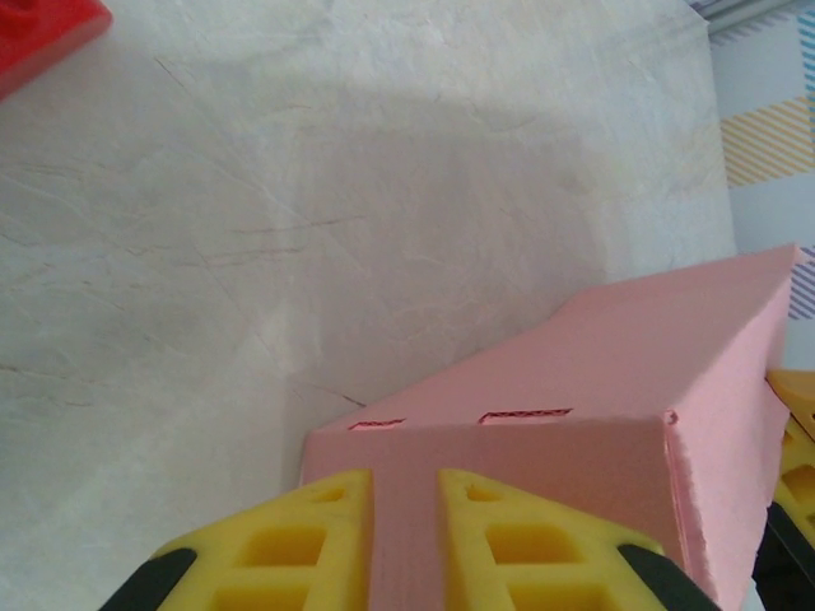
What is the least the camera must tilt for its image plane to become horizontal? 46°
